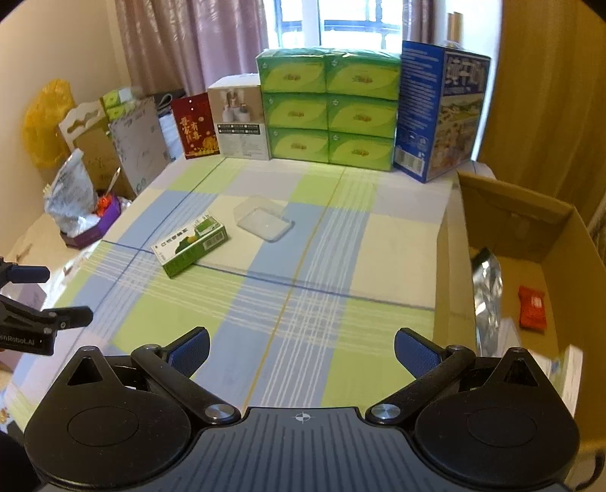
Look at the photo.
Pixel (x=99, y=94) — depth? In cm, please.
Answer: 126.5
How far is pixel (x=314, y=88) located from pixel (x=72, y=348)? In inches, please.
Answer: 23.8
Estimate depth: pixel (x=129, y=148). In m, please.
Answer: 1.015
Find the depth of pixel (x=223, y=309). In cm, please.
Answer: 36.2
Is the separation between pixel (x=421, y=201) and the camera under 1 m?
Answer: yes
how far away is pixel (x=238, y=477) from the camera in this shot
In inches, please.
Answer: 1.5
